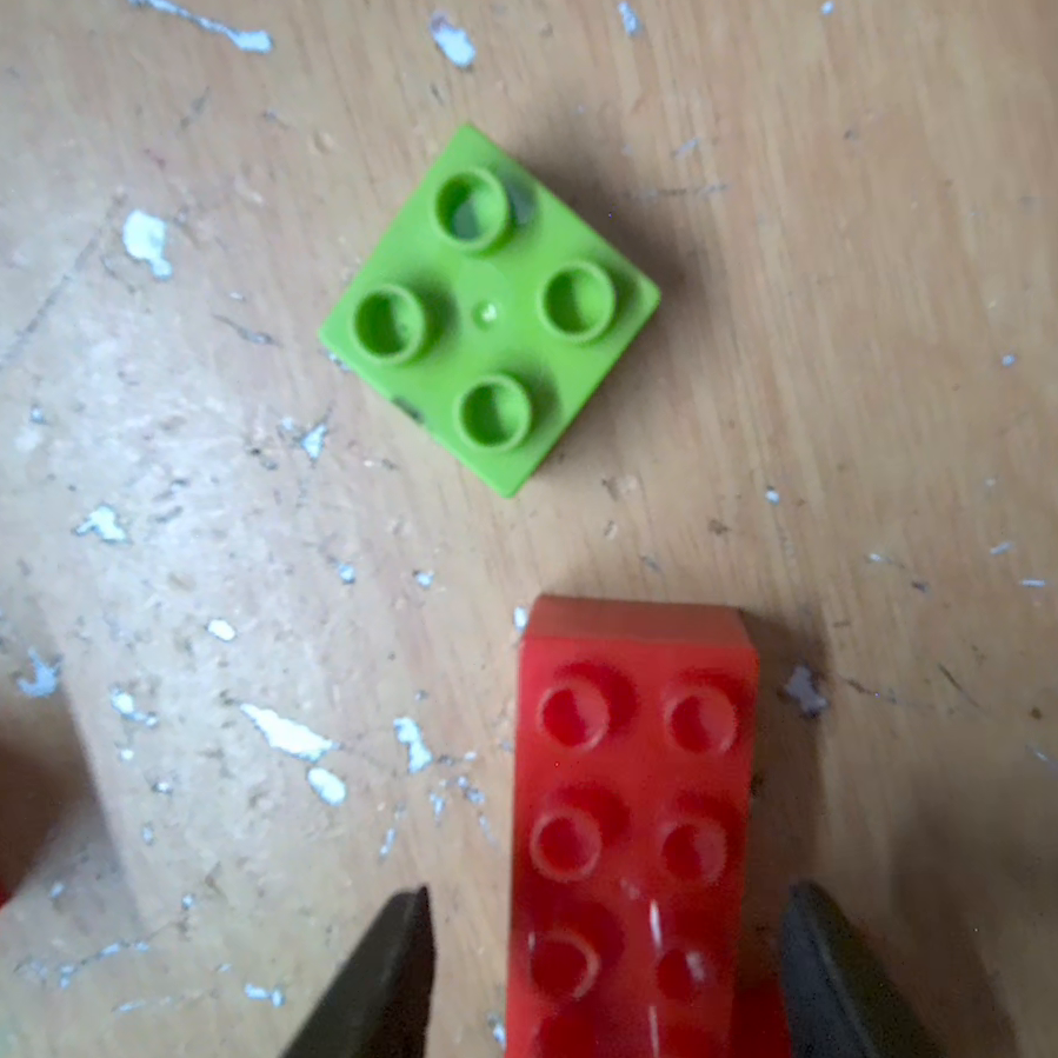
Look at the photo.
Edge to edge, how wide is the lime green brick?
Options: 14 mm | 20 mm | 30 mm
30 mm

